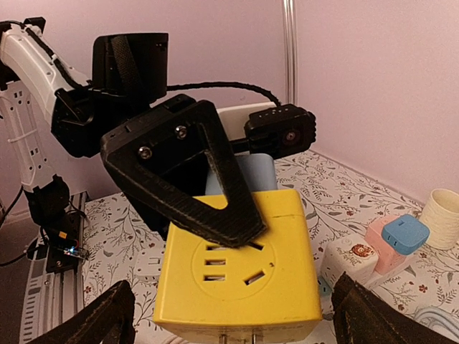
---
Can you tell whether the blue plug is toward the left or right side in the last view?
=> right
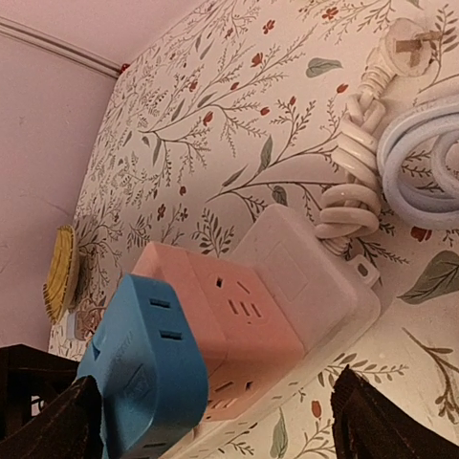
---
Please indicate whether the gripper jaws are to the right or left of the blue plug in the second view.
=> right
